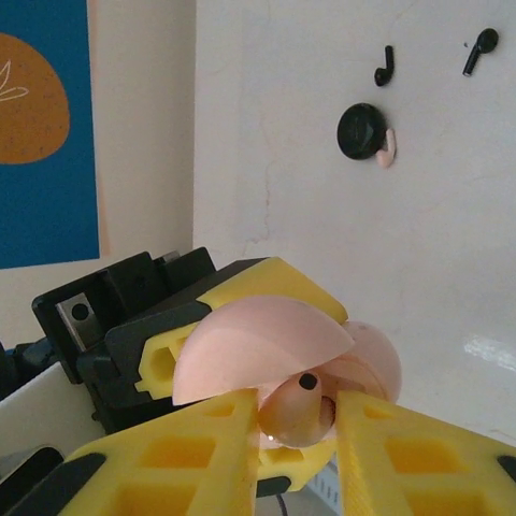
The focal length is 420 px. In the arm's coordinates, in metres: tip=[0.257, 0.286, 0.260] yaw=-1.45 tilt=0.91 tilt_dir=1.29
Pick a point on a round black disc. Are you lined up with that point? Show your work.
Round black disc: pixel (361, 131)
Going straight down, the gripper lands at: (300, 409)
Error right in the image ≈ -0.187 m, after correcting for the viewing angle (in raw pixels, the point is right of the landing spot)
Error up in the image ≈ 0.102 m
Image right, in the arm's axes = (cos(yaw), sin(yaw)) = (cos(-1.45), sin(-1.45)) = (0.121, -0.993)
Image up, in the arm's axes = (-sin(yaw), cos(yaw)) = (0.993, 0.121)
Move = error right × image right + error up × image up = -0.187 × (0.121, -0.993) + 0.102 × (0.993, 0.121) = (0.079, 0.198) m
New position = tip + move = (0.257, 0.286) + (0.079, 0.198) = (0.336, 0.484) m
Length of the move = √(0.079² + 0.198²) = 0.213 m
Lined up (within 0.02 m)? 0.213 ≥ 0.02, so no
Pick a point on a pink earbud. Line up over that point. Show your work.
Pink earbud: pixel (302, 414)
Going straight down, the gripper lands at: (300, 409)
Error right in the image ≈ 0.008 m
Error up in the image ≈ 0.004 m
Image right, in the arm's axes = (cos(yaw), sin(yaw)) = (cos(-1.45), sin(-1.45)) = (0.121, -0.993)
Image up, in the arm's axes = (-sin(yaw), cos(yaw)) = (0.993, 0.121)
Move = error right × image right + error up × image up = 0.008 × (0.121, -0.993) + 0.004 × (0.993, 0.121) = (0.005, -0.007) m
New position = tip + move = (0.257, 0.286) + (0.005, -0.007) = (0.262, 0.279) m
Length of the move = √(0.005² + (-0.007)²) = 0.009 m
Lined up before moving (within 0.02 m)? 0.009 < 0.02, so yes
